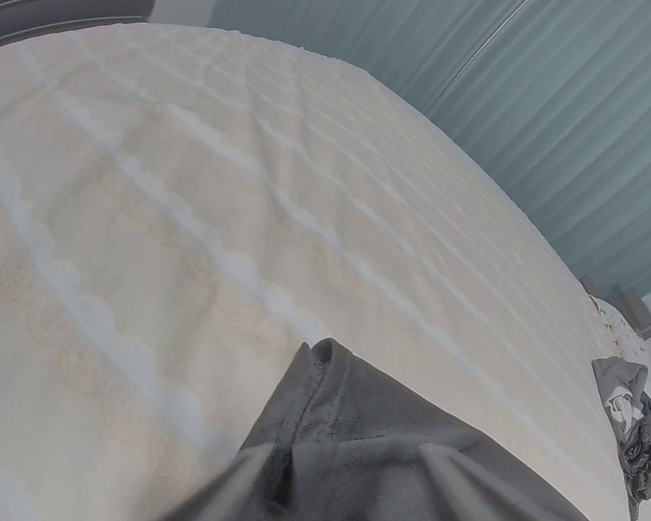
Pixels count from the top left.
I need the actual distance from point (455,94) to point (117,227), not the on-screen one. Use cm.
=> Around 161.6 cm, point to point.
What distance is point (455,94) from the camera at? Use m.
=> Around 1.259 m.
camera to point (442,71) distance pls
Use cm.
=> I'd say 123.1 cm.
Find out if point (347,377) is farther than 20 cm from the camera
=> No.
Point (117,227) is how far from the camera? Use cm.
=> Maybe 13.3 cm.
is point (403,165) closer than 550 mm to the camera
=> Yes.
